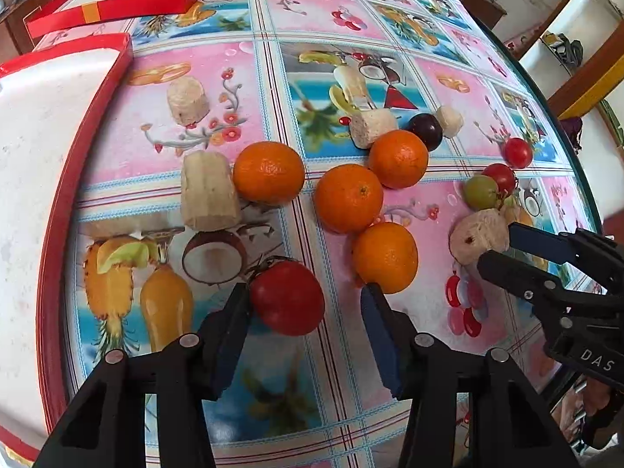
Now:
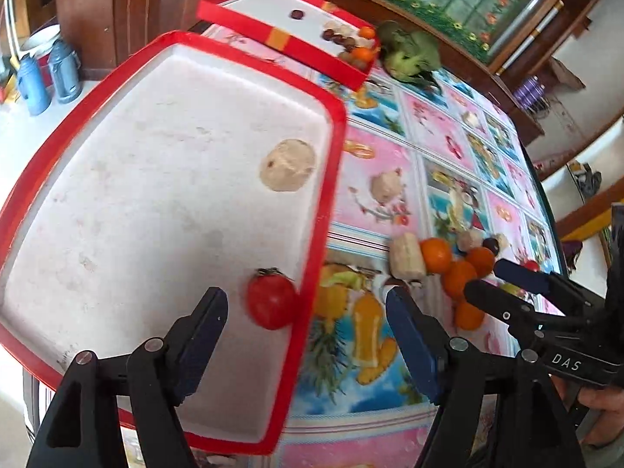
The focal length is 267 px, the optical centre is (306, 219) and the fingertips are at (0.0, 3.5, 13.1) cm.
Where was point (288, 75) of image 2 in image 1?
[81, 43]
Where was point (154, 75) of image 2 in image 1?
out of view
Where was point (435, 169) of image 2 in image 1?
[304, 50]
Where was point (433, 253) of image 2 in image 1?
[248, 169]
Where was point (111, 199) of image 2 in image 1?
out of view
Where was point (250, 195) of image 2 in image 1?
[31, 192]
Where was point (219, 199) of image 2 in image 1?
[10, 209]
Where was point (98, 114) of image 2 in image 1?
out of view
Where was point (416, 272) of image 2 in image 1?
[203, 217]
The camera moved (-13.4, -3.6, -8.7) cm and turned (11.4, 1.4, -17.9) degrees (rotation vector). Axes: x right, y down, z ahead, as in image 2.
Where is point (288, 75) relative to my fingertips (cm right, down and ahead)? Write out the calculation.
Match in image 1: (81, 43)
Lens distortion: too large to triangulate
Depth ≈ 23.9 cm
Right of the camera ≈ -1.8 cm
Down from the camera ≈ -14.4 cm
From the fingertips = (right, down, depth) − fingertips = (-1.8, -14.4, 23.9) − (0.0, 3.5, 13.1) = (-1.8, -17.9, 10.8) cm
Between the fingers? no
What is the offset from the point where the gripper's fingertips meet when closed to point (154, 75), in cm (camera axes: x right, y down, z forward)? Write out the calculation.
Match in image 1: out of view, so can't triangulate
Depth ≈ 20.1 cm
Right of the camera ≈ -14.7 cm
Down from the camera ≈ -14.0 cm
From the fingertips = (right, down, depth) − fingertips = (-14.7, -14.0, 20.1) − (0.0, 3.5, 13.1) = (-14.7, -17.5, 7.0) cm
Between the fingers? no
